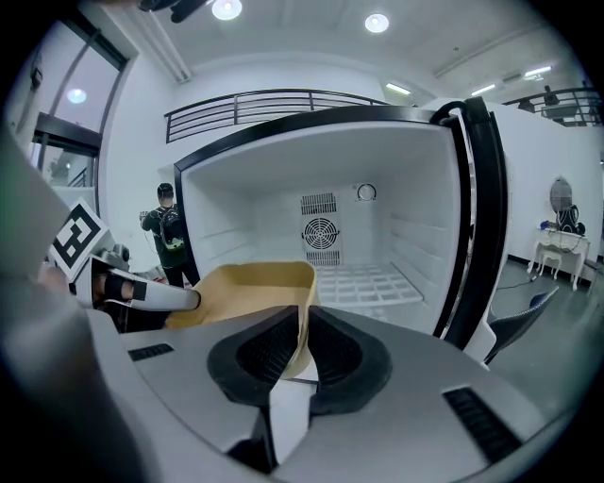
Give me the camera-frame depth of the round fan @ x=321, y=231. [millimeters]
About 353 millimeters.
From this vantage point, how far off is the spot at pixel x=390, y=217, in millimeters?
About 304 millimeters.
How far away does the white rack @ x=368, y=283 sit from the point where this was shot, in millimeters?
About 258 millimeters.
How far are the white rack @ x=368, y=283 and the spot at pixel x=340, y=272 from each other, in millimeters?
About 79 millimeters.
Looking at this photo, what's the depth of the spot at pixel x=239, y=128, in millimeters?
About 2079 millimeters.
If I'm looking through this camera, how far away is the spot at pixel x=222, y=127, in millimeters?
About 2022 millimeters.
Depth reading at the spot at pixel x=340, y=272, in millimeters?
About 325 millimeters.
